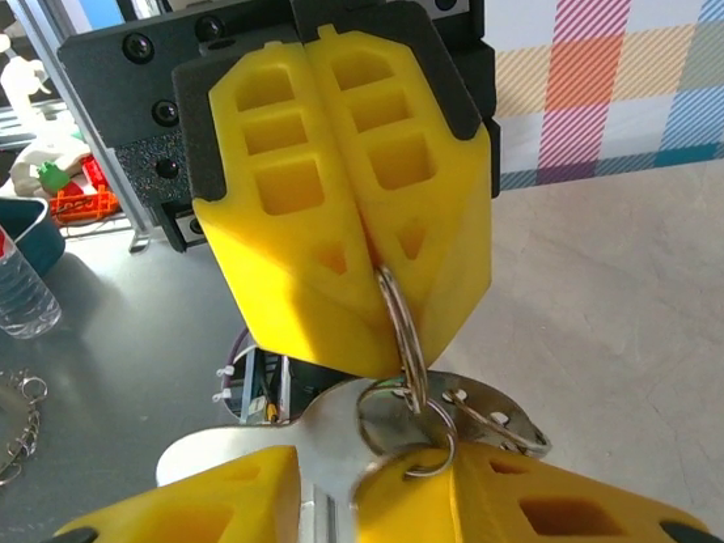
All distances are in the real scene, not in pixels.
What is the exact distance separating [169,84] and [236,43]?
0.76 inches

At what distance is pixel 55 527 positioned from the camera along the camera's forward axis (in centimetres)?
42.0

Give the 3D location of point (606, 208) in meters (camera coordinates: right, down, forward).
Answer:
(0.302, -0.078, 0.631)

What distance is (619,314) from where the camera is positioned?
509 mm

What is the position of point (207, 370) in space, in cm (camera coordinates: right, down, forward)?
(-15.8, 10.2, 52.5)

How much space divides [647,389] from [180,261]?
542 mm

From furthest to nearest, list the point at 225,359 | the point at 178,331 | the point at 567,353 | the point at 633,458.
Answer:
1. the point at 178,331
2. the point at 225,359
3. the point at 567,353
4. the point at 633,458

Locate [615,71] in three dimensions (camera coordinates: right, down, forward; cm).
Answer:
(32.0, -25.2, 64.5)

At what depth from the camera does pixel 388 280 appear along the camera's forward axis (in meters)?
0.073

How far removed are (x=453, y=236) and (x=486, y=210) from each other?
0.011 metres

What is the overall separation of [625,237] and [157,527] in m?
0.622

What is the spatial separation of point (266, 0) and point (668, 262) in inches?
22.24

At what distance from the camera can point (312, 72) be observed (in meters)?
0.096

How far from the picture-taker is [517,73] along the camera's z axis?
63.8 cm

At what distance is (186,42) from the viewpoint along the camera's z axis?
115 mm

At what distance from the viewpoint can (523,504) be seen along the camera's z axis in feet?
0.228

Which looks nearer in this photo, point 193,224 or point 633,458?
point 193,224

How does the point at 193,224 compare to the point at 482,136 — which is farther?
the point at 193,224

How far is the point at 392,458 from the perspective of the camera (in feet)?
0.282

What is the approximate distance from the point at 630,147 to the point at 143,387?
0.700 meters

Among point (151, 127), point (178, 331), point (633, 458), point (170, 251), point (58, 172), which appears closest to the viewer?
point (151, 127)

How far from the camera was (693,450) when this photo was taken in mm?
401

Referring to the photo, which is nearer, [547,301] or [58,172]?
[547,301]
